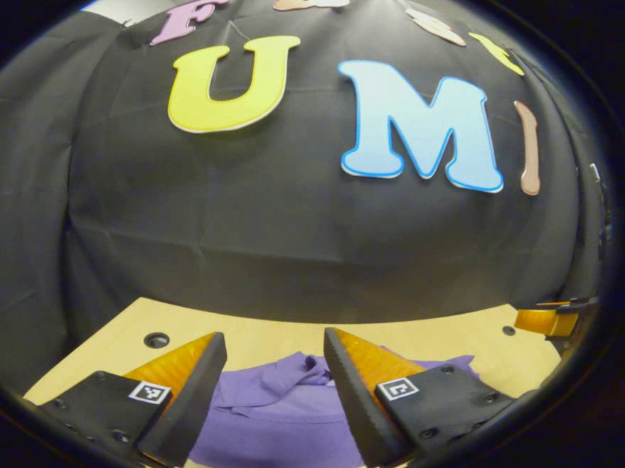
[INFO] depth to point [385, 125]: 0.417m.
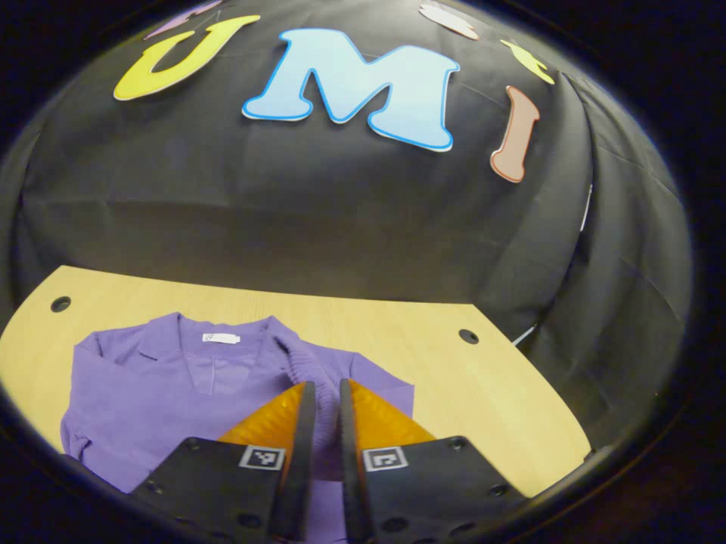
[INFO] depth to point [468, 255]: 0.587m.
